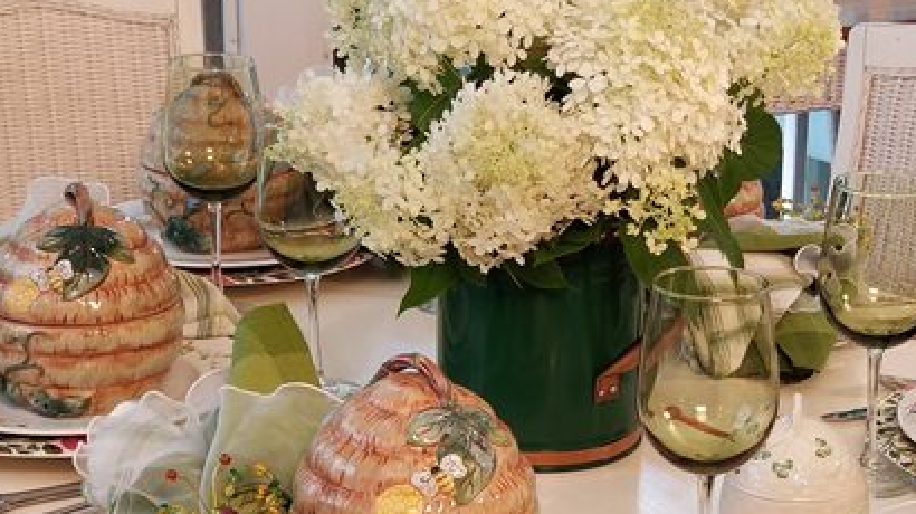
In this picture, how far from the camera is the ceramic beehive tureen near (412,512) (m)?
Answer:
Roughly 1.89 m.
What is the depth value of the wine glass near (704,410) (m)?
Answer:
About 1.93 m from the camera.
